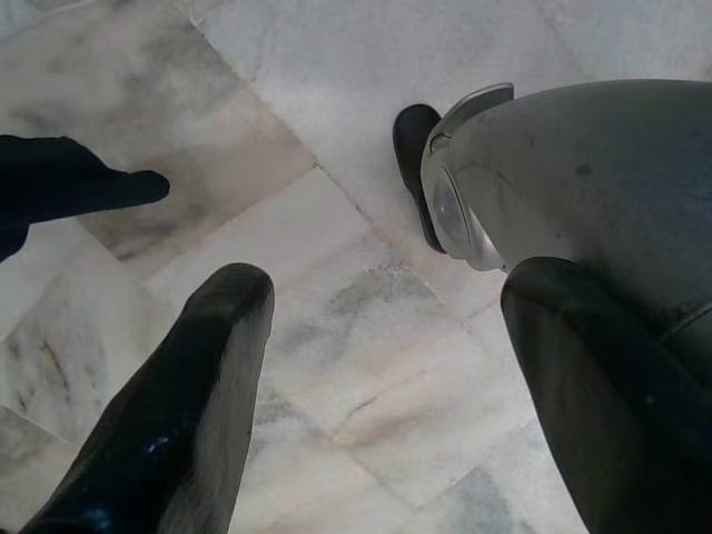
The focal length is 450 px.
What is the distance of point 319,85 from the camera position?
1.814ft

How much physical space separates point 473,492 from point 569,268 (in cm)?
72.1

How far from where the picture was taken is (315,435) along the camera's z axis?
682mm

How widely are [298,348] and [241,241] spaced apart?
173 millimetres

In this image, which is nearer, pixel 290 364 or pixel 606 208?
pixel 606 208

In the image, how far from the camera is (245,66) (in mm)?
551

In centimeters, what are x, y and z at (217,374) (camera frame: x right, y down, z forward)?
(-2.0, 1.5, 6.4)

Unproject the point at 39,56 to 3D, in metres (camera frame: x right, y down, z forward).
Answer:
(-0.405, -0.268, 0.557)

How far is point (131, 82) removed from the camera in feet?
1.84

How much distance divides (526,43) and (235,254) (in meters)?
0.46

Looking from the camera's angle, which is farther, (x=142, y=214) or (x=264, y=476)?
(x=264, y=476)

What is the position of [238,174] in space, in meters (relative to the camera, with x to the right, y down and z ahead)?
(-0.158, -0.123, 0.587)

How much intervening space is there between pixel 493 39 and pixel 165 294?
0.55m

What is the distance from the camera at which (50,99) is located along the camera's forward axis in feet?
1.87

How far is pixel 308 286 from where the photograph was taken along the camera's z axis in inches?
24.47

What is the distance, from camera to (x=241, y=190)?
59.2cm

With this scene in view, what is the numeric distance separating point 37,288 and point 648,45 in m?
0.88

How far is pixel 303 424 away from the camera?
678mm

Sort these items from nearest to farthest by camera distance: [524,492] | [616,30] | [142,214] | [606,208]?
[606,208] → [616,30] → [142,214] → [524,492]

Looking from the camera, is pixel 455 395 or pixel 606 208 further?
pixel 455 395

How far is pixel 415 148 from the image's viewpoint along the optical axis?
53.9 centimetres

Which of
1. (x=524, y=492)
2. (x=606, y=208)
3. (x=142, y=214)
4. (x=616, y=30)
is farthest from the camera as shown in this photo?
(x=524, y=492)

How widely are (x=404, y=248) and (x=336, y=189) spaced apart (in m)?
0.12
